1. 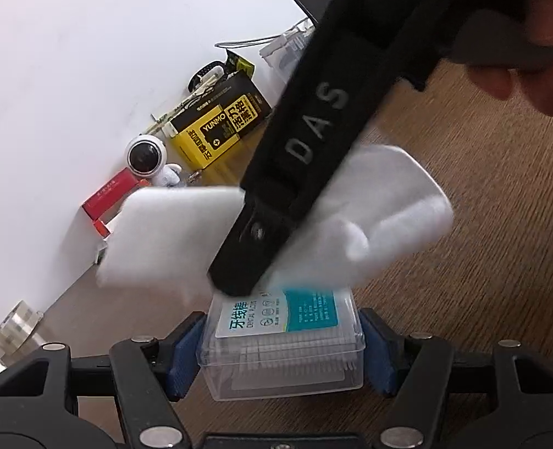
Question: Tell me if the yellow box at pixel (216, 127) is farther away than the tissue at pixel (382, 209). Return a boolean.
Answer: true

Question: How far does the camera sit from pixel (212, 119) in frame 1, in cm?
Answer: approx. 74.0 centimetres

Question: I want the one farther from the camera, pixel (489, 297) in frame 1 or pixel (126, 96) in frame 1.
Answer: pixel (126, 96) in frame 1

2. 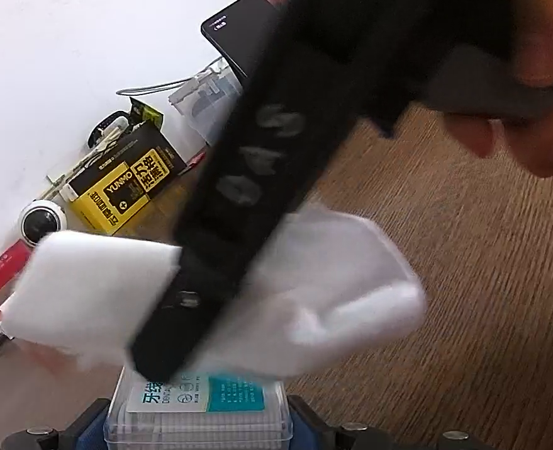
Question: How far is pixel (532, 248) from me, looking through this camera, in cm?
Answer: approx. 16.1 centimetres

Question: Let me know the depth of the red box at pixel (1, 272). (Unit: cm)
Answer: approx. 57.1 centimetres

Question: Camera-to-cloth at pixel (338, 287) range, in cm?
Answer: approx. 11.1 centimetres

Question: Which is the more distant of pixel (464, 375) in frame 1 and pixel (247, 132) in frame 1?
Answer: pixel (247, 132) in frame 1

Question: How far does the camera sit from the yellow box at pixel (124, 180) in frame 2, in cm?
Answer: approx. 72.8 centimetres

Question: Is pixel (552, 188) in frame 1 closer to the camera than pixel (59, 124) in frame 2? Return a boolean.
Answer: true

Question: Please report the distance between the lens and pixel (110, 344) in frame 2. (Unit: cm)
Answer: approx. 13.1 centimetres

